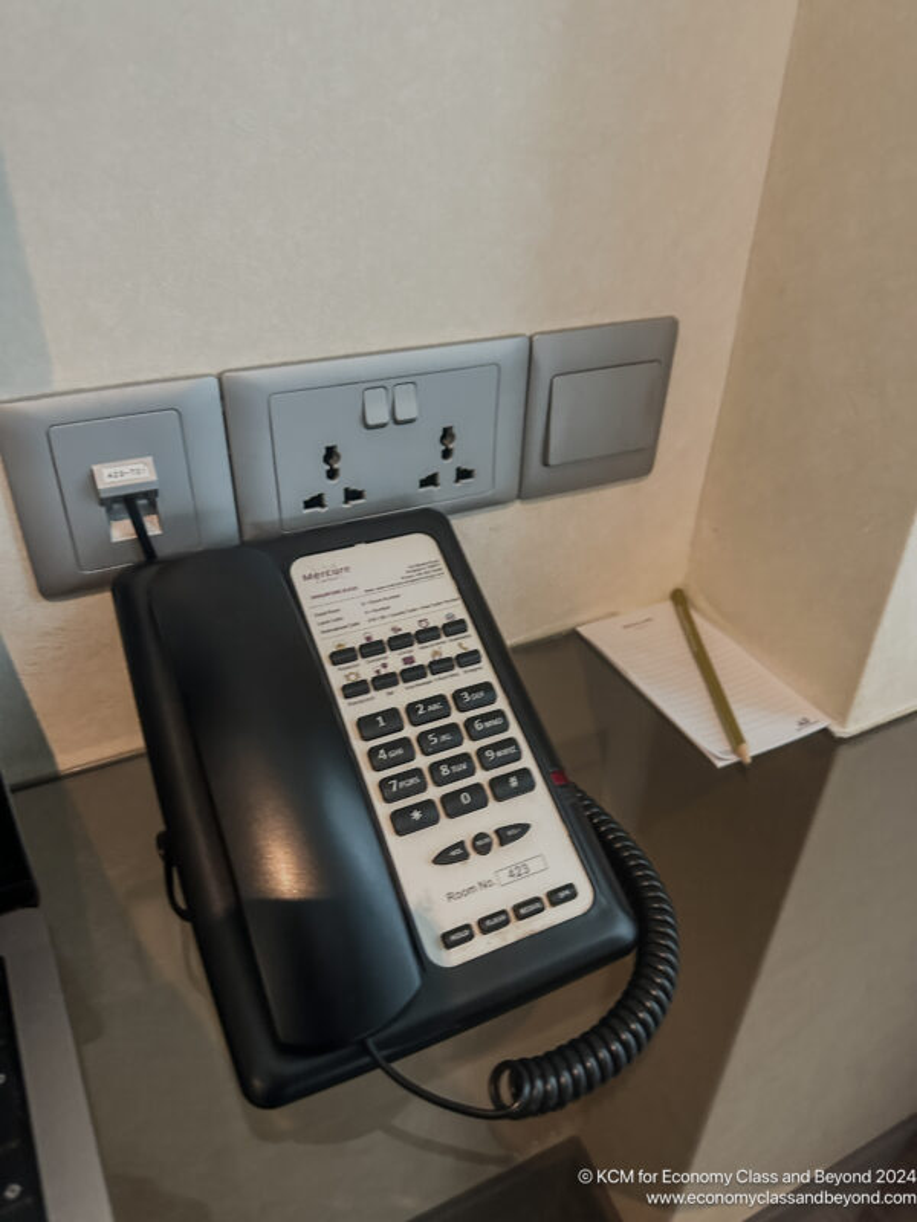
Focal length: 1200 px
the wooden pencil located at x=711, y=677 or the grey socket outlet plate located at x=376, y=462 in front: The grey socket outlet plate
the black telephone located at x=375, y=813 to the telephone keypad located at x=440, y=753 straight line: 4 cm
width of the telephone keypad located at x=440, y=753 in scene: 7 cm
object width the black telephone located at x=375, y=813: 15 cm
